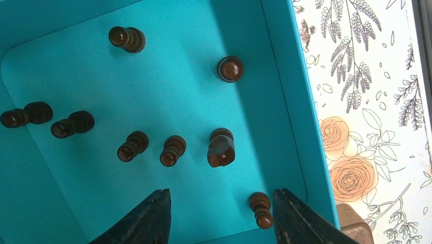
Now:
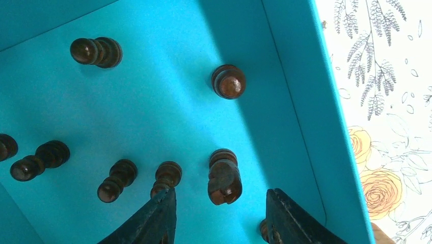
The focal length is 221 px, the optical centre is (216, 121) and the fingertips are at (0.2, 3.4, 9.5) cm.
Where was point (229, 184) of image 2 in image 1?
[225, 151]
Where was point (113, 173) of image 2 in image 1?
[130, 140]
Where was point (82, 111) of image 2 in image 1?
[109, 88]
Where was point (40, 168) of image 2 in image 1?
[73, 130]
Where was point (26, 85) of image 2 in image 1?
[65, 62]
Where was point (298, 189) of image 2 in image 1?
[284, 168]
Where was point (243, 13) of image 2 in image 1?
[246, 16]
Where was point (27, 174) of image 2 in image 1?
[64, 132]
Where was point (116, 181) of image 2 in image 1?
[133, 145]
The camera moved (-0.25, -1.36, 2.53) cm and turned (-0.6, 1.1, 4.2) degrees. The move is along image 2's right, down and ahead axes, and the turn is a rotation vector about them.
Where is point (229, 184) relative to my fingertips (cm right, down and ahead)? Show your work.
In image 1: (225, 151)
Lens distortion: small
Without the rotation = (225, 151) rotated by (0.6, -1.1, -4.2) degrees = (223, 148)
Shift in y = 148 - 184 = -36 px
Pixels from centre = 148 - 121 = 27 px
Depth = (focal length · move down - pixels from centre · move ahead) / shift = (221 · (-1.36) - 27 · 2.53) / (-36) = (-300.56 - 68.31) / (-36) = -368.87 / (-36) = 10.2 cm
Right of the camera = (x - centre x) · depth / focal length = (229 - 216) · 10.2 / 221 = 0.6 cm
Down from the camera = (y - centre y) · depth / focal length = (184 - 121) · 10.2 / 221 = 2.9 cm
Offset = (right, down, depth) - fingertips = (0.6, 2.9, 10.2) - (0.2, 3.4, 9.5) = (0.4, -0.5, 0.7) cm
Is that point where the fingertips would close? maybe
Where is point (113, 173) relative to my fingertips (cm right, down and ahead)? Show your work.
In image 1: (130, 140)
Lens distortion: small
Without the rotation = (130, 140) rotated by (0.6, -1.1, -4.2) degrees = (127, 144)
Shift in y = 144 - 173 = -29 px
Pixels from centre = 144 - 121 = 23 px
Depth = (focal length · move down - pixels from centre · move ahead) / shift = (221 · (-1.36) - 23 · 2.53) / (-29) = (-300.56 - 58.19) / (-29) = -358.75 / (-29) = 12.4 cm
Right of the camera = (x - centre x) · depth / focal length = (113 - 216) · 12.4 / 221 = -5.8 cm
Down from the camera = (y - centre y) · depth / focal length = (173 - 121) · 12.4 / 221 = 2.9 cm
Offset = (right, down, depth) - fingertips = (-5.8, 2.9, 12.4) - (0.2, 3.4, 9.5) = (-6.0, -0.5, 2.9) cm
Is that point where the fingertips would close? no
